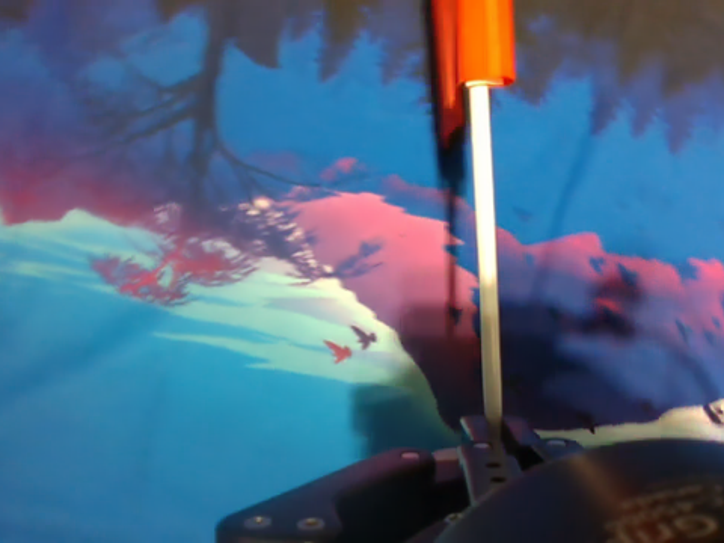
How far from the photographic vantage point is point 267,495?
0.468 metres

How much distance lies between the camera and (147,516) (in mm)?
480

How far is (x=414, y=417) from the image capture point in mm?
449

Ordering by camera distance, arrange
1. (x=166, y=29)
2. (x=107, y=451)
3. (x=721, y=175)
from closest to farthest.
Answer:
(x=721, y=175) → (x=166, y=29) → (x=107, y=451)

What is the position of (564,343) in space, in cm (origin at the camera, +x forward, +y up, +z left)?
(43.0, -4.6, -12.9)

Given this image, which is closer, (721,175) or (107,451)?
(721,175)

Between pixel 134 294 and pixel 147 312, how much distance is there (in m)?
0.014

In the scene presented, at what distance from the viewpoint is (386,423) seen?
1.480 ft

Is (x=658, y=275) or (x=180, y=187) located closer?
(x=658, y=275)

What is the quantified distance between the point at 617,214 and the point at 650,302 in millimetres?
59

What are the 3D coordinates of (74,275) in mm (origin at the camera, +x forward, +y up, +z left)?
(462, -3, 191)

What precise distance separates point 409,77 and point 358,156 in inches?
2.24

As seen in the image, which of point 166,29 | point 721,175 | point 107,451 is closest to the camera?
point 721,175

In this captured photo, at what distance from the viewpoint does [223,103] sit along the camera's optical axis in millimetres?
435

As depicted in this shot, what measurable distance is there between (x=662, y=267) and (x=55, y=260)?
39.2 centimetres

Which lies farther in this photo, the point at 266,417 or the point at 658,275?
the point at 266,417

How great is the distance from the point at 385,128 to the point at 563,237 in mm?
129

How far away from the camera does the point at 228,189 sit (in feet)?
1.448

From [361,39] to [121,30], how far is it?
0.500 feet

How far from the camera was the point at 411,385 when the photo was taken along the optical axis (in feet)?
1.463

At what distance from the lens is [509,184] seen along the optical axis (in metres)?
0.419

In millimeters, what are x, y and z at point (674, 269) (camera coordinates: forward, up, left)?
(416, 1, -192)

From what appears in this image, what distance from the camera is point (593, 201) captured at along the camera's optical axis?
41.5 cm
